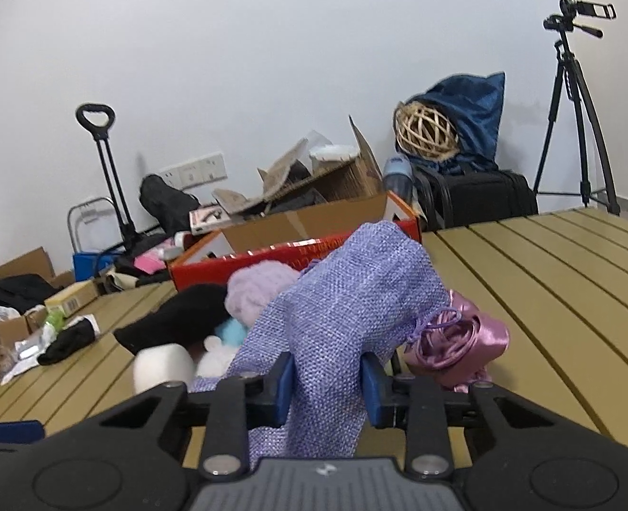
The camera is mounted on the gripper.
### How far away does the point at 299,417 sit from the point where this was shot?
Roughly 123 millimetres from the viewpoint.

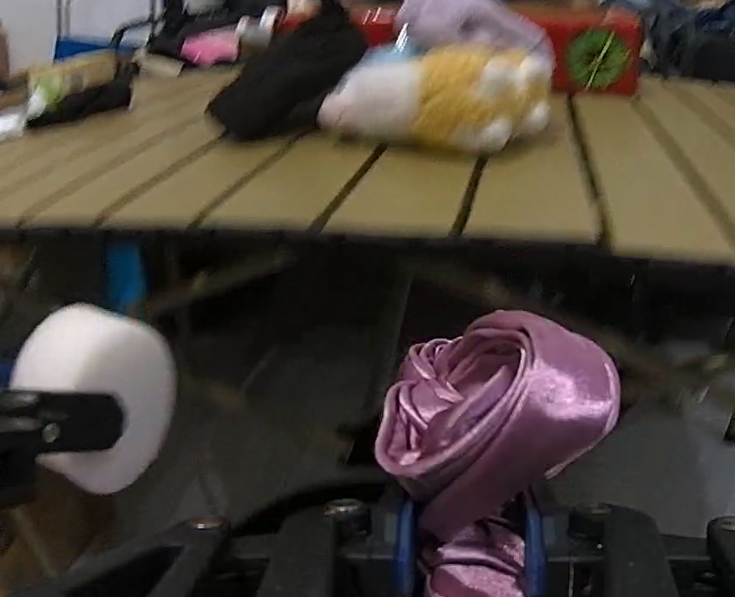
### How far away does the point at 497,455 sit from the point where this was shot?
Roughly 102 millimetres from the viewpoint.

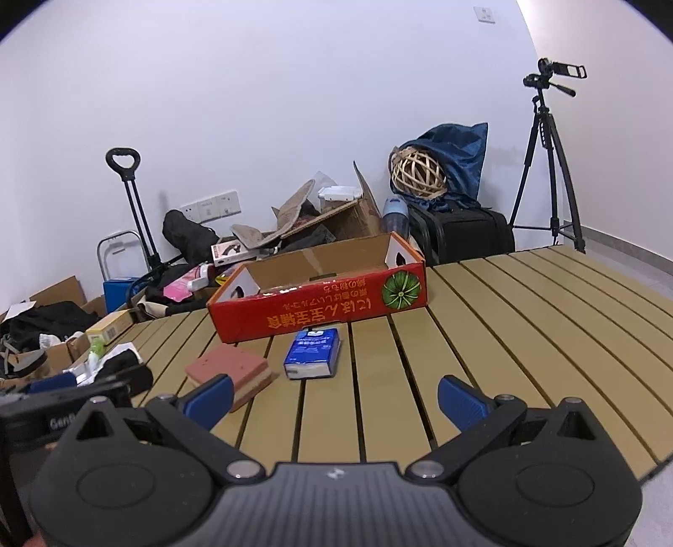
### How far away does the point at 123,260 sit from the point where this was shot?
Roughly 1183 millimetres from the viewpoint.

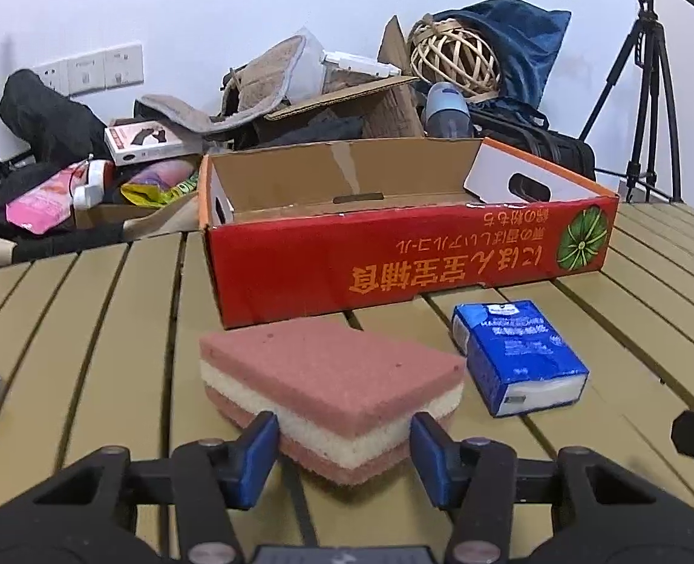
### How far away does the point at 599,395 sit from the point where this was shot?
Roughly 226 millimetres from the viewpoint.

